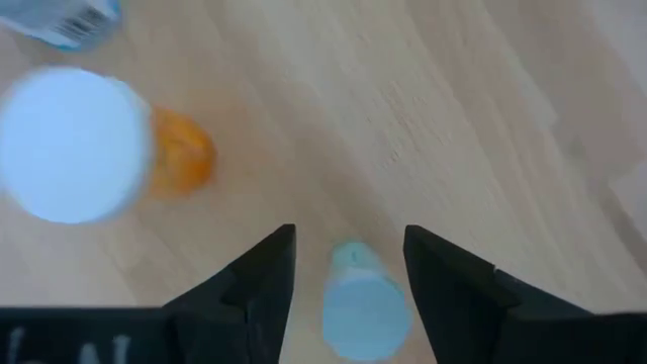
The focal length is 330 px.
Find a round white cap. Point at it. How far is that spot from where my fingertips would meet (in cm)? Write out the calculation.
Where the fingertips would meet: at (353, 236), depth ≈ 10.9 cm
Round white cap: at (75, 126), depth ≈ 9.3 cm
Forward = object depth − fingertip depth = 9.3 − 10.9 = -1.6 cm
Right of the fingertips ≈ -8.1 cm
Down from the fingertips ≈ -3.4 cm
Total distance = √(forward² + right² + down²) = √((-1.6)² + (-8.1)² + (-3.4)²) = 8.9 cm
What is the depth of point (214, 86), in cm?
15.7
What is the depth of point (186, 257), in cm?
16.1
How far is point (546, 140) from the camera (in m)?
0.154
